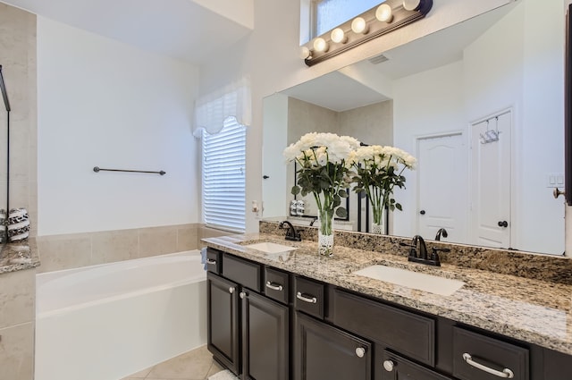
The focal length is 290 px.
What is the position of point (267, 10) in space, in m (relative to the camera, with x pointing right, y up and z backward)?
(-0.16, 1.54, -2.46)

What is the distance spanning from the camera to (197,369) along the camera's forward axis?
200cm

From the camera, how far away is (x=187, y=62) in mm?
3246

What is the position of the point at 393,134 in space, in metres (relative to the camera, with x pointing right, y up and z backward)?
(0.63, 0.32, -1.67)

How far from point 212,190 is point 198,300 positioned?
1.28 m

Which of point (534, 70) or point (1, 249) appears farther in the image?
point (1, 249)

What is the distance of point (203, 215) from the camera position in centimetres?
334

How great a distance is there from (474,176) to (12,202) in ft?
10.5

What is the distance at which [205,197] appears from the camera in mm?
3328

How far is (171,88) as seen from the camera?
3164 millimetres

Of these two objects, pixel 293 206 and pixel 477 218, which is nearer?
pixel 477 218

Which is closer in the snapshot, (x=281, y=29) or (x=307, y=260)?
(x=307, y=260)

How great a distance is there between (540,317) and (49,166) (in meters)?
3.23

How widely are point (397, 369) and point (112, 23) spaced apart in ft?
10.3

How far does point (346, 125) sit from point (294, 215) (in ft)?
2.58

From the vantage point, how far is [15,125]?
2.30 metres

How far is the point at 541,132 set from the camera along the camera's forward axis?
116 cm

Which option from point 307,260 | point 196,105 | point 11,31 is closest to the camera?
point 307,260

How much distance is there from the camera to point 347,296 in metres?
1.15

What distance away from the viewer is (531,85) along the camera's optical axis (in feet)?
3.88

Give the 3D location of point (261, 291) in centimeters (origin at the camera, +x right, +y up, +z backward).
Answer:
(-13, -55, -157)

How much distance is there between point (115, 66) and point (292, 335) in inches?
114

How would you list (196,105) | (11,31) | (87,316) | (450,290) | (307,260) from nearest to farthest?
(450,290), (307,260), (87,316), (11,31), (196,105)
